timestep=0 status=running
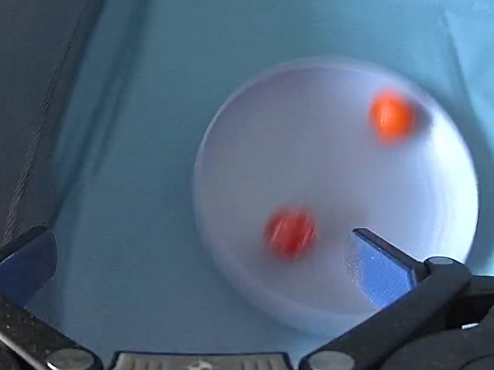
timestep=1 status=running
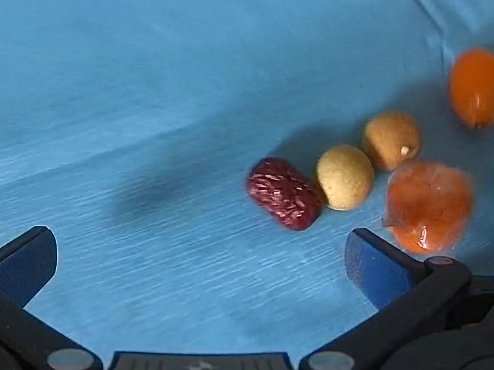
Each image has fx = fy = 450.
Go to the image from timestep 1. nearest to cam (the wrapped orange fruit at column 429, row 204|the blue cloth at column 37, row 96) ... The wrapped orange fruit.
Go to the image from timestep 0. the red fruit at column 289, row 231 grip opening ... 3.1 cm.
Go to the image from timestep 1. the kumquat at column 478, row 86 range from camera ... 18.3 cm.
